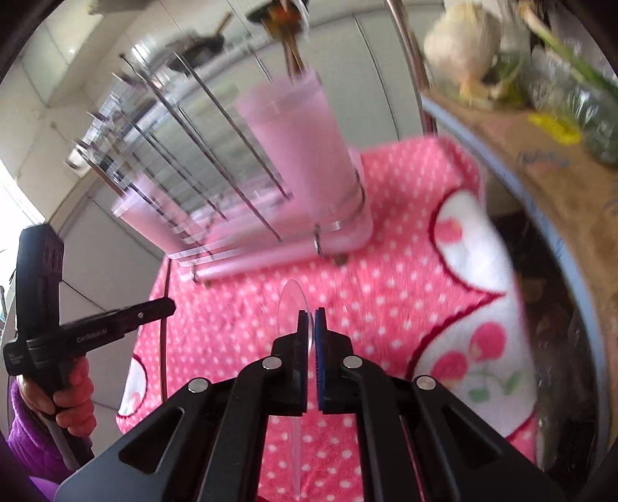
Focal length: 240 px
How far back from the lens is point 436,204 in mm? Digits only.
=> 219
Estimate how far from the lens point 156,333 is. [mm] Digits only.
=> 297
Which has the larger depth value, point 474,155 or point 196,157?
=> point 196,157
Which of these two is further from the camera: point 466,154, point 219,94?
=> point 219,94
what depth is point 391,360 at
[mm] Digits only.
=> 161
